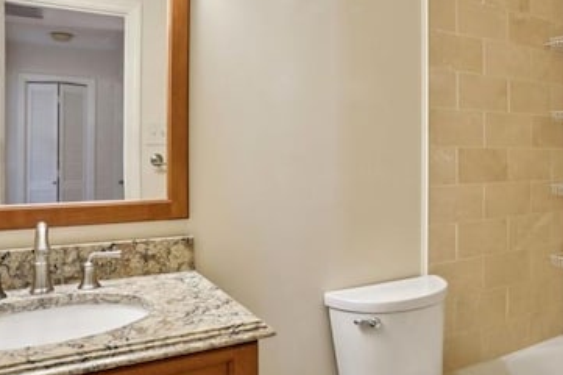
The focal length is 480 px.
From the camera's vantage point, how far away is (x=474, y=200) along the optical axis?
6.27 ft

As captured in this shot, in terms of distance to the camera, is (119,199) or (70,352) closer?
(70,352)

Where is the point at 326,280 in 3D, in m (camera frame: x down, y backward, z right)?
(0.32, -1.69, 0.17)

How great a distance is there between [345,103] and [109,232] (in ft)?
2.74

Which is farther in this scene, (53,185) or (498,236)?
(498,236)

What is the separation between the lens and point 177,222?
1494 millimetres

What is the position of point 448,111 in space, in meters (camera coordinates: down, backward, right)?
(-0.30, -1.83, 0.67)

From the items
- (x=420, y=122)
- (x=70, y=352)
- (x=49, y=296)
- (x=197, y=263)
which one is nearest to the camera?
(x=70, y=352)

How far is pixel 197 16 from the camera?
147 centimetres

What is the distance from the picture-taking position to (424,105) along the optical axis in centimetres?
180

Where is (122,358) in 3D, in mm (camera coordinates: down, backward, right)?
(297, -928, -268)

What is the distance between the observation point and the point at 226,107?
5.00ft

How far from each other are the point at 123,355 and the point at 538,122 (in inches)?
76.2

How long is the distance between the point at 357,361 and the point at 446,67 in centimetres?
114

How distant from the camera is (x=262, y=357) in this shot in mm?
1618

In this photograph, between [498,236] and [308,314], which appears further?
[498,236]

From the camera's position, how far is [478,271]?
194 cm

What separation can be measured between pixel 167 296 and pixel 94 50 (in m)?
0.70

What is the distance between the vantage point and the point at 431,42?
70.0 inches

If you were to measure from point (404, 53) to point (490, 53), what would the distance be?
449 mm

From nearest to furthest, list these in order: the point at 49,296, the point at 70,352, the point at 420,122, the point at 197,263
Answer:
1. the point at 70,352
2. the point at 49,296
3. the point at 197,263
4. the point at 420,122

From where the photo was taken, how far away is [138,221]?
146 centimetres

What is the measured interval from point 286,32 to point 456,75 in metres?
0.74
